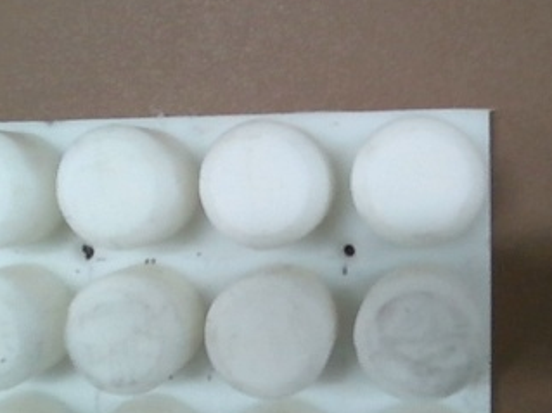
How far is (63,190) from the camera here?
0.483 ft

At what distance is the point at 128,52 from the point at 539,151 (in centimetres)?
10.3

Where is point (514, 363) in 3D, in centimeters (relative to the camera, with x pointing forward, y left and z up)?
(15.5, -5.7, -3.8)

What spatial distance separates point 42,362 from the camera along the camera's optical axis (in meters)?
0.15

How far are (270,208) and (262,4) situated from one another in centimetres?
5.6

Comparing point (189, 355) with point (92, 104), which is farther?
point (92, 104)

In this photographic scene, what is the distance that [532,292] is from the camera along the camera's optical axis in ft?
0.50

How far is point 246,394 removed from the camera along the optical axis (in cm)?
14.3

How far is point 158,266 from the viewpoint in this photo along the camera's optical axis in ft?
0.51

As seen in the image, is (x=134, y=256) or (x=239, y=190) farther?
(x=134, y=256)

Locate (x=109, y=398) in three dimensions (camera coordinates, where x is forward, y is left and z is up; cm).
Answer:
(16.1, 3.9, -4.6)

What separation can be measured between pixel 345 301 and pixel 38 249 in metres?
0.07

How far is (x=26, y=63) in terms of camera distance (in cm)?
17.7

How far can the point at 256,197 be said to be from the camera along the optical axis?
136mm

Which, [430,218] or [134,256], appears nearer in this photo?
[430,218]

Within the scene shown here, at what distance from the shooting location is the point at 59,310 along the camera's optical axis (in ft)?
0.52

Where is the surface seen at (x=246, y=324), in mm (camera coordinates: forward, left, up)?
(139, 6, -24)

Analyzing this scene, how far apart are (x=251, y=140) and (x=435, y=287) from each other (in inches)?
1.86

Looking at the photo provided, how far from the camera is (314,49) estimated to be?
16.1 cm

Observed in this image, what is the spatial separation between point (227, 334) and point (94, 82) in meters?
0.08
